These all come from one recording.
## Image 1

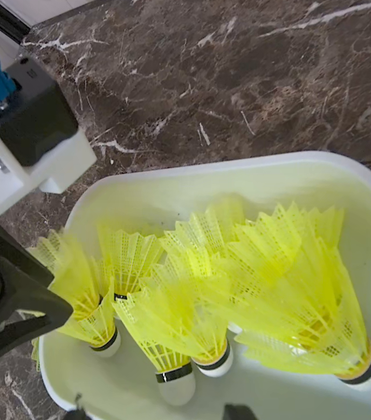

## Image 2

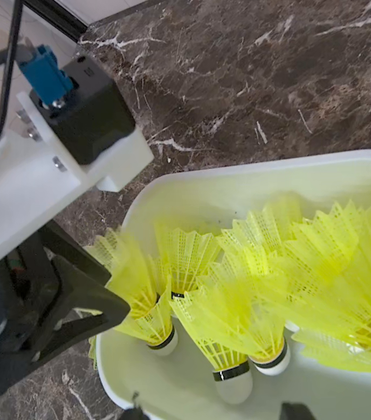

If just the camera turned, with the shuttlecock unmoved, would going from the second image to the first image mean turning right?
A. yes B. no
A
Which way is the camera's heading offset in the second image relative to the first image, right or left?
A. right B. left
B
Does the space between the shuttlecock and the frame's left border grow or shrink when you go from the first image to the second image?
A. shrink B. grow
B
